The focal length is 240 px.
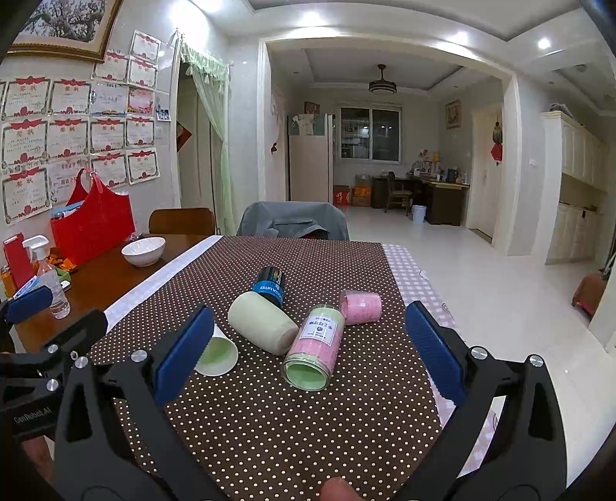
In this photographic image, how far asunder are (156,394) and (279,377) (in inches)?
11.34

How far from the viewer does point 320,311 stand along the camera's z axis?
1.205ft

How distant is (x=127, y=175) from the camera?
1.045 m

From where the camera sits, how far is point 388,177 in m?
4.266

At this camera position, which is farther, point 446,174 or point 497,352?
point 446,174

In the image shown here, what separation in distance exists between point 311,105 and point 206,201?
3.078 m

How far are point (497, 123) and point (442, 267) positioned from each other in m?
2.462

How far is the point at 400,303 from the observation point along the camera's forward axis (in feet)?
1.543

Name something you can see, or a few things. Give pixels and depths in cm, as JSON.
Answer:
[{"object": "pink jar", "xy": [316, 343], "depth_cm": 29.3}]

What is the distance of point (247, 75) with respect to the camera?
2.187 meters

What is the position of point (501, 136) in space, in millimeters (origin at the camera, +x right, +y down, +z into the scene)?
(2809, -1529, 2361)

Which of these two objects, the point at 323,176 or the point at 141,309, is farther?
the point at 323,176

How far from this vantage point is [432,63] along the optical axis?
242.5 centimetres

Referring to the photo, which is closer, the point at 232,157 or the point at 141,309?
the point at 141,309

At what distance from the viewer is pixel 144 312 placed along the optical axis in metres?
0.412

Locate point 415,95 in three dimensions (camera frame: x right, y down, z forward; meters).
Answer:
(2.270, -3.077, 3.993)

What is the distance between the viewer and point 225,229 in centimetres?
262.4

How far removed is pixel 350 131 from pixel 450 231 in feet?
8.910
